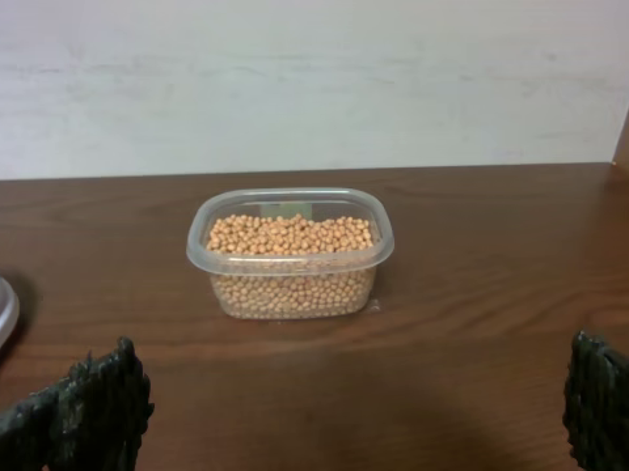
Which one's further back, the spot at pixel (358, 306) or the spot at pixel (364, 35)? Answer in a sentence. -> Checking the spot at pixel (358, 306) against the spot at pixel (364, 35), the farther from the camera turns out to be the spot at pixel (364, 35).
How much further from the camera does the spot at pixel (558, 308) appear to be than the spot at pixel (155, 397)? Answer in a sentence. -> Seen from the camera, the spot at pixel (558, 308) lies further off than the spot at pixel (155, 397) by about 6.0 centimetres.
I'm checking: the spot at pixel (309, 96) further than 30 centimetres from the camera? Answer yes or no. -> yes
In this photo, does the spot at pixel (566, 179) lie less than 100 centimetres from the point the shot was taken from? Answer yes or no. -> yes
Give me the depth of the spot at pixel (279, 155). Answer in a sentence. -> The z-distance from the camera to the spot at pixel (279, 155) is 60.4 centimetres.
